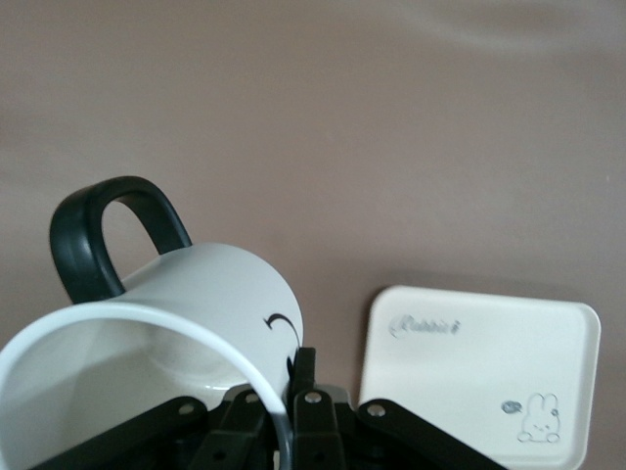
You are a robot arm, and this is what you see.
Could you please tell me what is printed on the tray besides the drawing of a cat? It's a rabbit drawing, with lettering.
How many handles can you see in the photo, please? One.
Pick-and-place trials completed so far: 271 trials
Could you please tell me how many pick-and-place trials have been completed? So far, 271 trials have been completed.
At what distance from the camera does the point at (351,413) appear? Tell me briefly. 4.6 inches or so.
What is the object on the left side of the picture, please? A mug.
